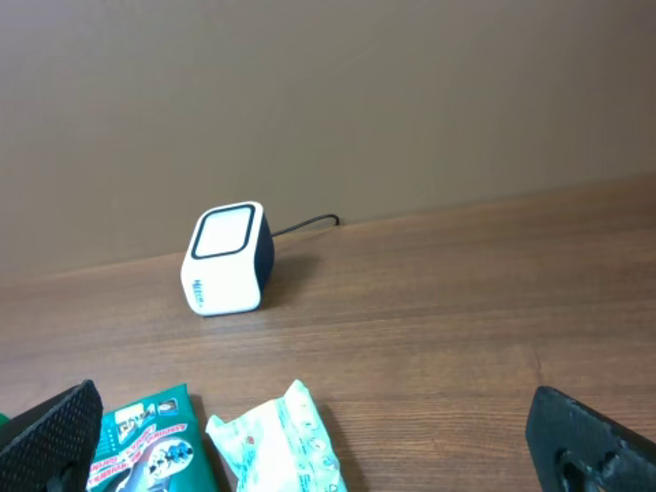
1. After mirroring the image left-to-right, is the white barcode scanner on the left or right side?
Right.
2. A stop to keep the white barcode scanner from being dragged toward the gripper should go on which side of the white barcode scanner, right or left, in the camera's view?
Right.
